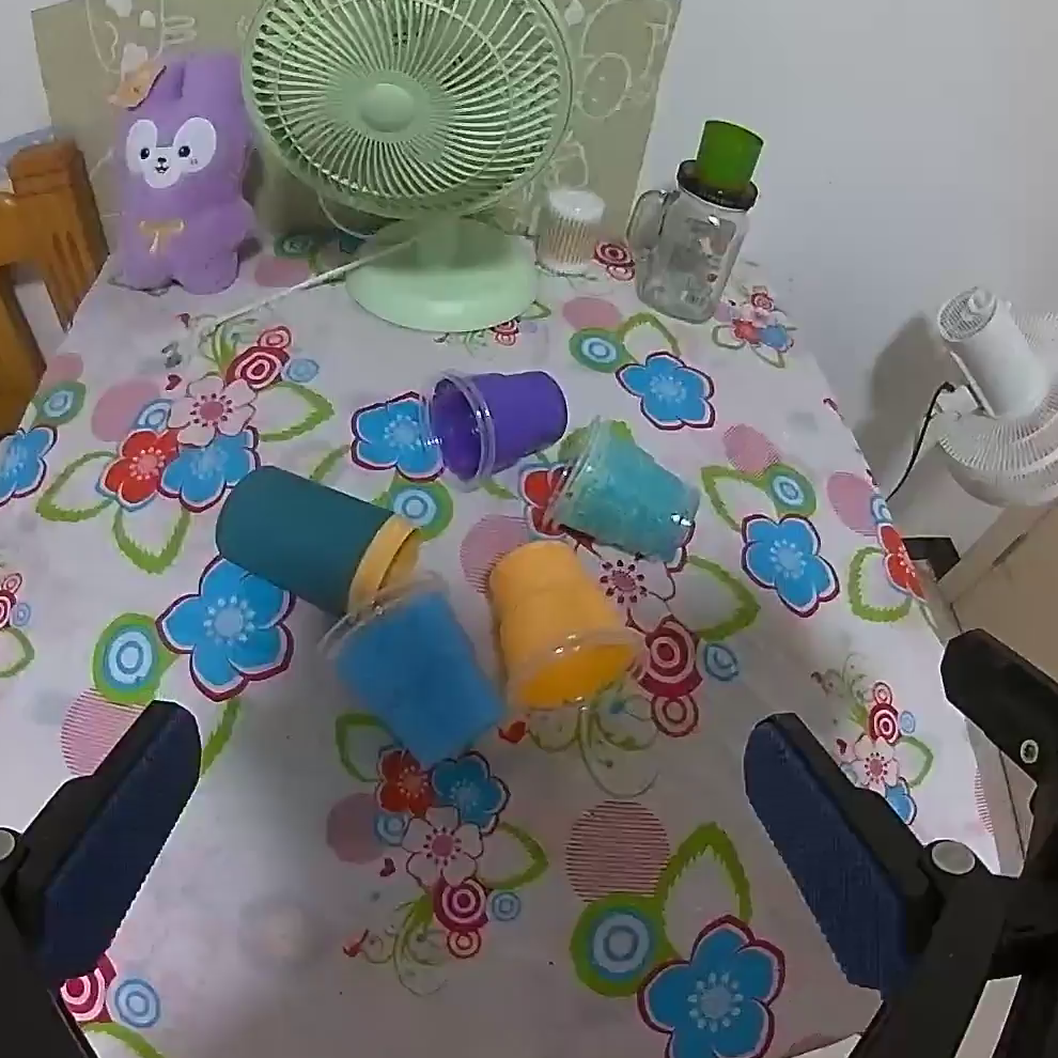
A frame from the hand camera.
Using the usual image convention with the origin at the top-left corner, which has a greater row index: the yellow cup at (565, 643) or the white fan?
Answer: the yellow cup
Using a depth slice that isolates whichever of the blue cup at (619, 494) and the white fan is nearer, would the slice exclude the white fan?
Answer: yes
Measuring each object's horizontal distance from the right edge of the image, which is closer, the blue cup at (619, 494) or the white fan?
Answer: the white fan
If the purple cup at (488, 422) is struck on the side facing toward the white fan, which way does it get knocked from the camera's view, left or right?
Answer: left
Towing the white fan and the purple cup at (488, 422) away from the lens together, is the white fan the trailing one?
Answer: no
